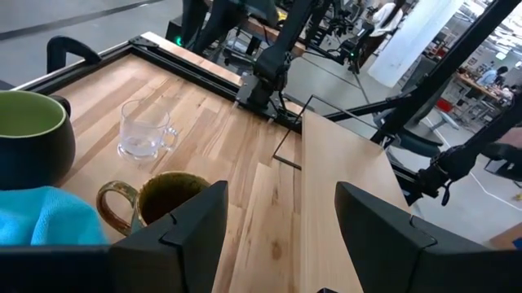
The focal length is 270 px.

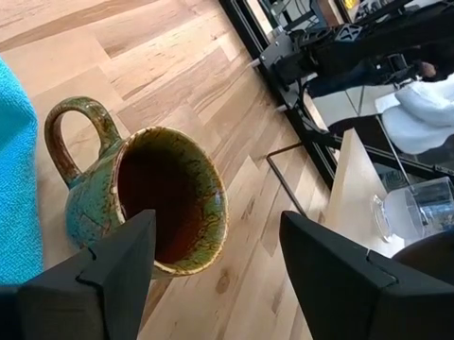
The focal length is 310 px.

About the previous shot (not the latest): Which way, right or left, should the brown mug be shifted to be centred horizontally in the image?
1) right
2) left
1) right
